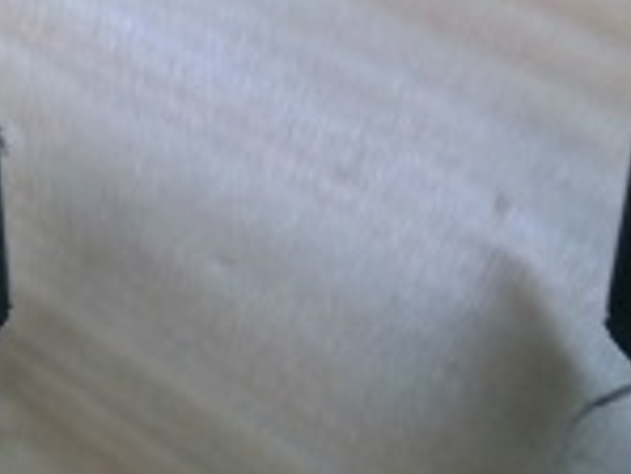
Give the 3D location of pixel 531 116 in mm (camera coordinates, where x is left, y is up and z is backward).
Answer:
(-28, 16, -124)

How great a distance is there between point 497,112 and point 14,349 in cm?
6.9

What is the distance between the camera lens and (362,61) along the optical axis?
4.86 inches

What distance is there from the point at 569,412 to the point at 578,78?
0.146ft

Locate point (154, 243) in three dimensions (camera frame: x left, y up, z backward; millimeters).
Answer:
(20, -1, -113)

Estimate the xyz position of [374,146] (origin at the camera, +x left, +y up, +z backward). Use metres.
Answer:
(-0.007, 0.012, -0.120)

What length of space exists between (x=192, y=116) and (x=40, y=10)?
0.026 meters

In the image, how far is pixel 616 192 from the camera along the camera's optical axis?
123mm

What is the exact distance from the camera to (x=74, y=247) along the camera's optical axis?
0.112m

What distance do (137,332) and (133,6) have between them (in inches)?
1.75

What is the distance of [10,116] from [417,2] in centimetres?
5.7

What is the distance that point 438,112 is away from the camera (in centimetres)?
12.3

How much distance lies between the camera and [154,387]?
10.8 cm

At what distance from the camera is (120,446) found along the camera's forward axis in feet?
0.347

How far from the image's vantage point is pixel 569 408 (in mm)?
114

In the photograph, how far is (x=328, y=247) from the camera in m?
0.116

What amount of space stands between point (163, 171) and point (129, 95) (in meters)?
0.012

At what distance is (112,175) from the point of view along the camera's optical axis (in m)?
0.115
